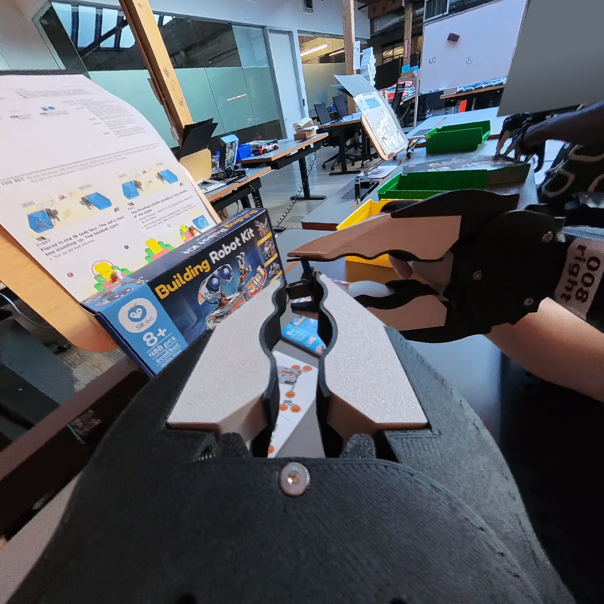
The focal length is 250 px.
Depth estimate for the thin blue pin seen at (307, 266), please. Give it in m. 0.155 m
Which is farther out, the worktop seen at (457, 369) or the point at (338, 425)? the worktop seen at (457, 369)
Report the point-to-point distance between the worktop seen at (457, 369) and the thin blue pin seen at (307, 266). Give it in m. 0.362 m
